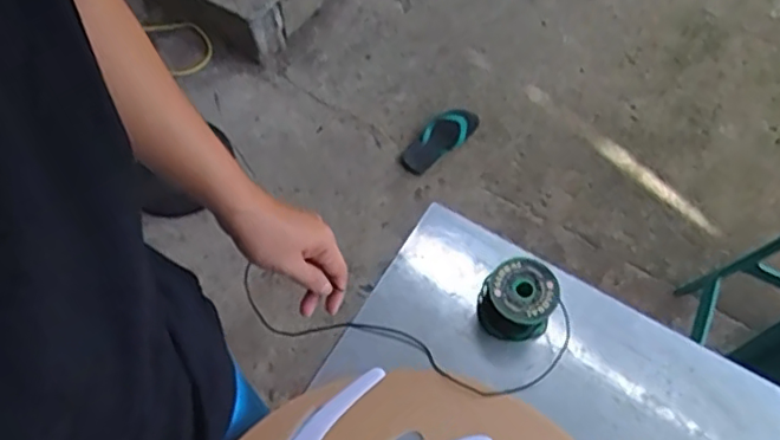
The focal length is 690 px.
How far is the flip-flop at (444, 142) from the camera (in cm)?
171.8
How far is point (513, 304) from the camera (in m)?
0.691
